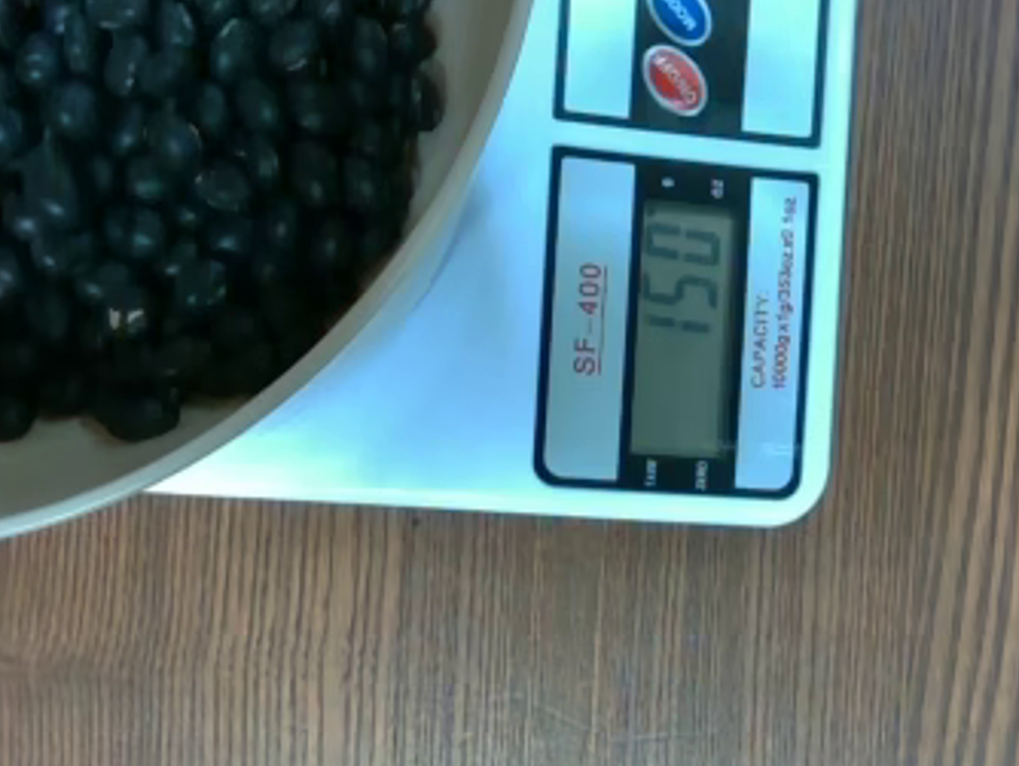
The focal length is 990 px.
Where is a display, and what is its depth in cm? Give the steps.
Position in the image: (678, 425)
Endpoints: (680, 456), (684, 206)
Apparent size = √((684 − 680)² + (456 − 206)²) = 250 px
Real size ≈ 5.1 cm
Distance = focal length × real size / apparent size = 990 × 5.1 / 250 = 20.2 cm
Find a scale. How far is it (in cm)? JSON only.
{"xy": [596, 383], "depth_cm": 19.9}
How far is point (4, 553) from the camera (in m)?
0.216
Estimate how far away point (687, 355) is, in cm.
20.2
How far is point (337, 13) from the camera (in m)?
0.163
